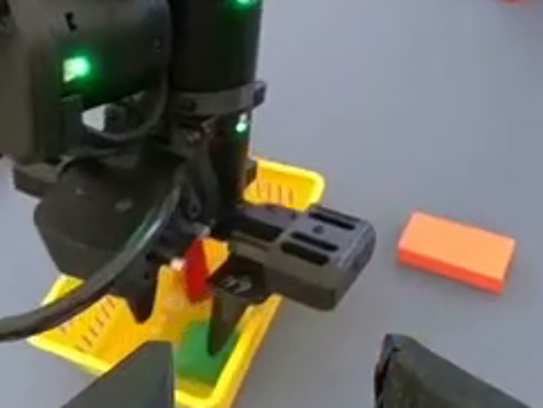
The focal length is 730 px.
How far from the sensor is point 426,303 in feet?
1.427

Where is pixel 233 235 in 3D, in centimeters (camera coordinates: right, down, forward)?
(-1.9, 1.5, 35.0)

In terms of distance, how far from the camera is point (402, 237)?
44.8cm

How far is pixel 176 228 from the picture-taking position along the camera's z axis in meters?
0.302

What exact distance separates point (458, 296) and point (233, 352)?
0.471 ft

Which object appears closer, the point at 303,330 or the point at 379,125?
the point at 303,330

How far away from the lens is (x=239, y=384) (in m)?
0.394

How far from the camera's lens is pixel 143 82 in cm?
26.2

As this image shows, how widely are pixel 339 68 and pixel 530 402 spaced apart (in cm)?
29.1

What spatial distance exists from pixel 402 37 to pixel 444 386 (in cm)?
53.2

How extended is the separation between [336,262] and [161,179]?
9.4 centimetres

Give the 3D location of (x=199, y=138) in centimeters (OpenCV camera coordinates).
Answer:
(-3.0, -2.6, 29.5)

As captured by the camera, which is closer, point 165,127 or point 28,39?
point 28,39

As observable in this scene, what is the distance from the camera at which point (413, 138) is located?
518 mm

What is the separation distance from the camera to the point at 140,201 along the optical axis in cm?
28.8

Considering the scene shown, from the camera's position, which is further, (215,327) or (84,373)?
(84,373)

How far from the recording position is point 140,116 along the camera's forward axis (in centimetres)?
27.1
